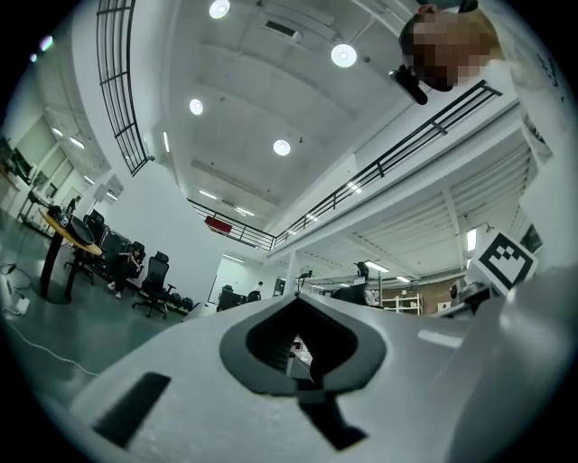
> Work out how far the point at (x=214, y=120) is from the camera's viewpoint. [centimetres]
approx. 384.8 cm
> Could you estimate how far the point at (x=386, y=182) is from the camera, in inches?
approx. 65.5 in
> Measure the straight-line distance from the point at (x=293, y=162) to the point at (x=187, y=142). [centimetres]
approx. 489.2 cm
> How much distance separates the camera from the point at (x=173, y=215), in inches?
approx. 117.8 in
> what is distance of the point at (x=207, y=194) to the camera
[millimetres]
approx. 7392 mm
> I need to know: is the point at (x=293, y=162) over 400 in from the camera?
no
